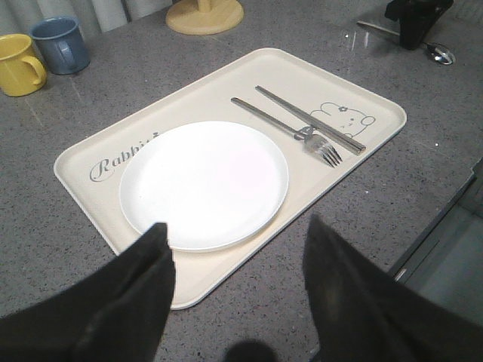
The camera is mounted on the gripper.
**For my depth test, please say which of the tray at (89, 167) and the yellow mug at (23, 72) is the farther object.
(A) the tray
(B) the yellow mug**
(B) the yellow mug

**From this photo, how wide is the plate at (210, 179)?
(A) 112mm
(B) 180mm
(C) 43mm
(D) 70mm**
(B) 180mm

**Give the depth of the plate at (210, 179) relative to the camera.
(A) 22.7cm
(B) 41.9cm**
(B) 41.9cm

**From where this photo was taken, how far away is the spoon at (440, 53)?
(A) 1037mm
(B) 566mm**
(B) 566mm

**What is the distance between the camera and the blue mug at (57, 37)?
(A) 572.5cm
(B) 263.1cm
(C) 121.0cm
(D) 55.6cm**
(D) 55.6cm

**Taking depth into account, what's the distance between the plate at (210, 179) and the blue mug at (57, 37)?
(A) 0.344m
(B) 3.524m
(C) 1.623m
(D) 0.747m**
(A) 0.344m

